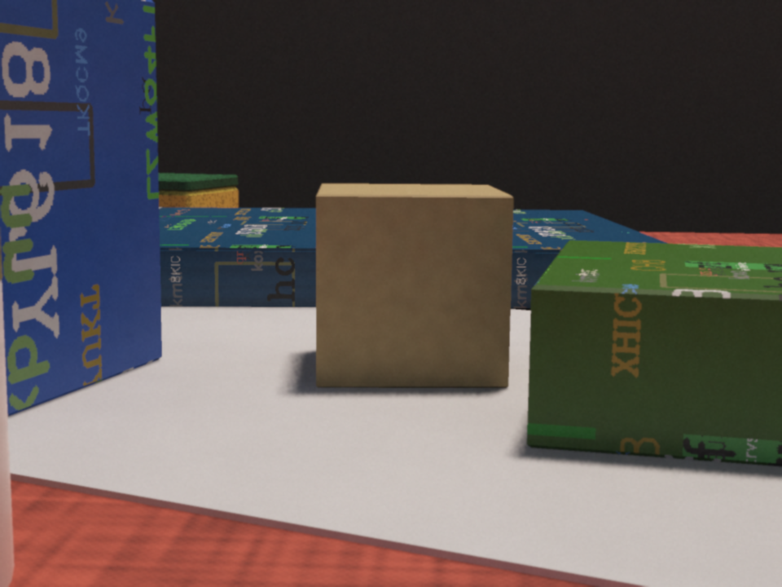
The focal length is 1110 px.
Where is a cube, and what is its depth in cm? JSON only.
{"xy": [413, 286], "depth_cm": 24.9}
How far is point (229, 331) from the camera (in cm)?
31.9
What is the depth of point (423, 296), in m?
0.25
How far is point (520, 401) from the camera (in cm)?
24.2
